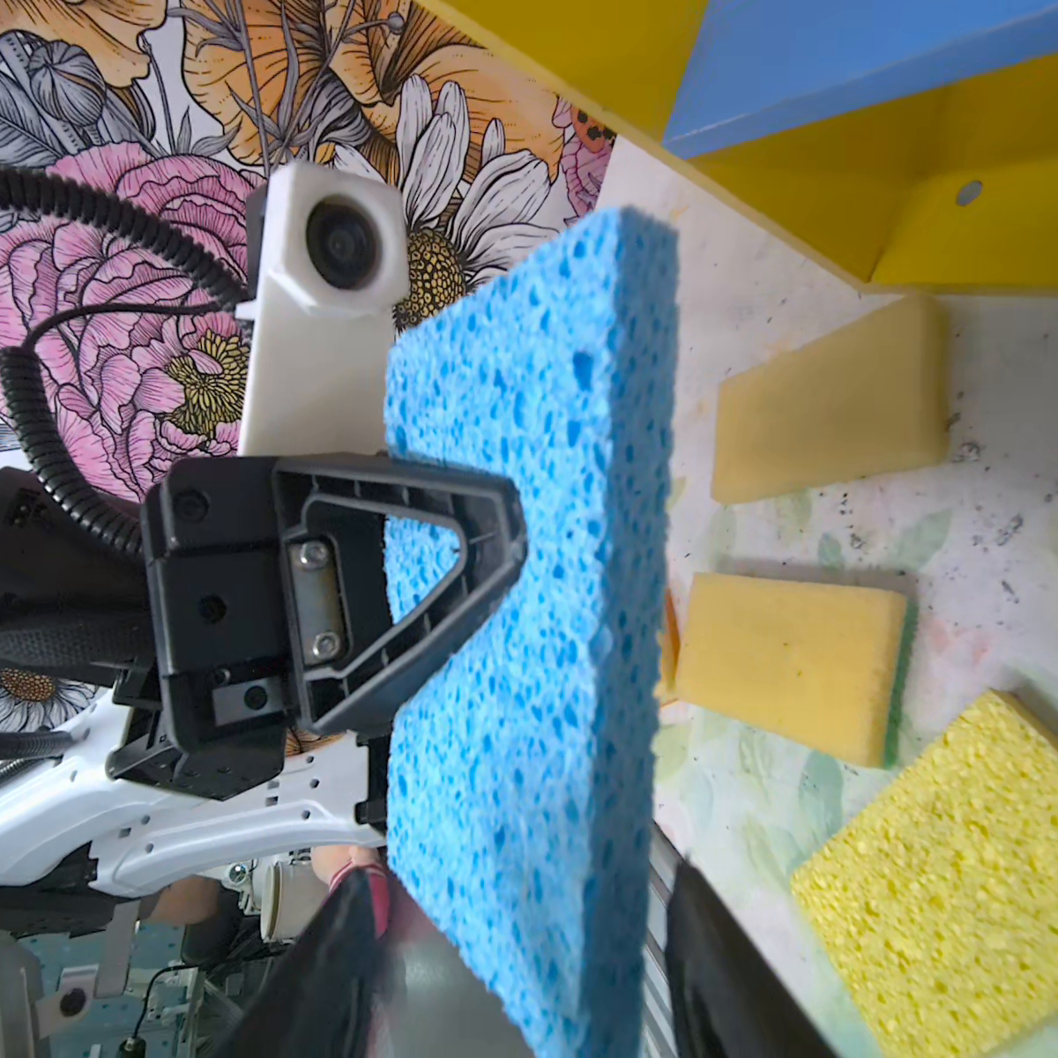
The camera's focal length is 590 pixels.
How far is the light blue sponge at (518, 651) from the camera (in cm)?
9.2
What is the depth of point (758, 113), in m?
0.185
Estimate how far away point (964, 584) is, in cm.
24.1
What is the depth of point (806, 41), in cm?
17.1
